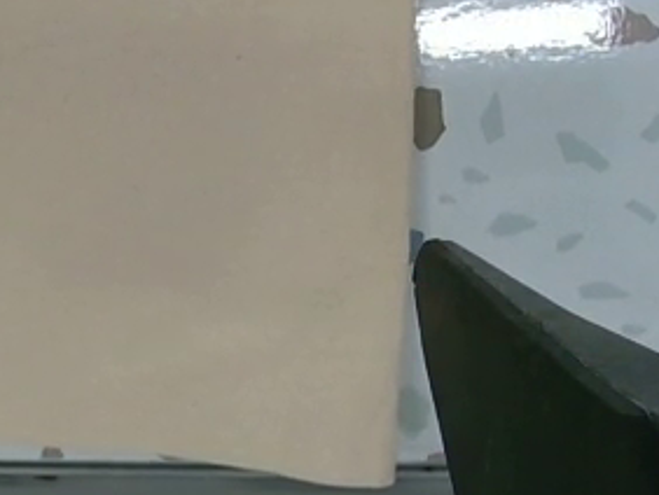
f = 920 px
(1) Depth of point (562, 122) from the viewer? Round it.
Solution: About 29 cm.
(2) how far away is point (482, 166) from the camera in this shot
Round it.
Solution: Maybe 30 cm.
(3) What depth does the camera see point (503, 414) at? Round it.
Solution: I'd estimate 11 cm.
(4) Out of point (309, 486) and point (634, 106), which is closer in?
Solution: The nearer one is point (634, 106).
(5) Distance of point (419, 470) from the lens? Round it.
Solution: Point (419, 470) sits about 35 cm away.
